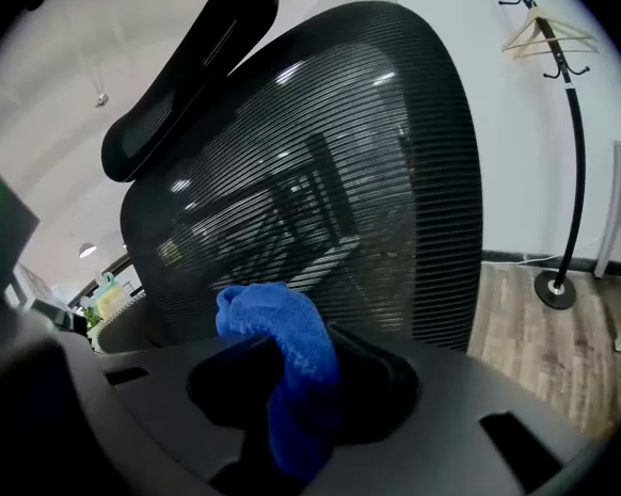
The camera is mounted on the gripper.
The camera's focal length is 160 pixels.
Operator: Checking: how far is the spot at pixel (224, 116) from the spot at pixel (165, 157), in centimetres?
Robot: 11.6 centimetres or so.
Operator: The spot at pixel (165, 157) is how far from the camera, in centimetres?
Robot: The spot at pixel (165, 157) sits about 16.2 centimetres away.
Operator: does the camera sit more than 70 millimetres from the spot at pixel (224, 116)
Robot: Yes.
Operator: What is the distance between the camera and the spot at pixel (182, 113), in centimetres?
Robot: Maybe 12.7 centimetres.
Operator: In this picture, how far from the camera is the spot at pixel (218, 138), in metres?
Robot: It's 0.145 metres away.
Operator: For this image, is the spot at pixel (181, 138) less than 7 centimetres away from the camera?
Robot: No.
